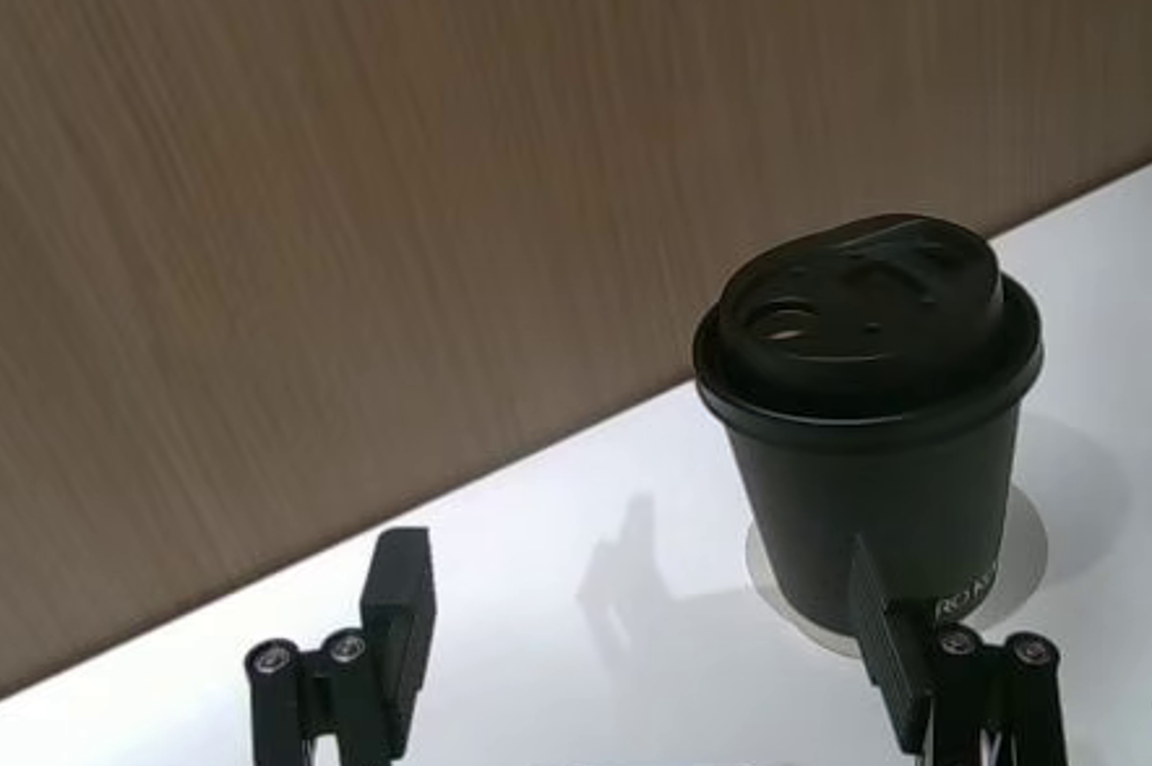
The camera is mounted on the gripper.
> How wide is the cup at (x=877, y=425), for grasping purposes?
about 8.0 cm
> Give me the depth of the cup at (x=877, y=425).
about 23.5 cm
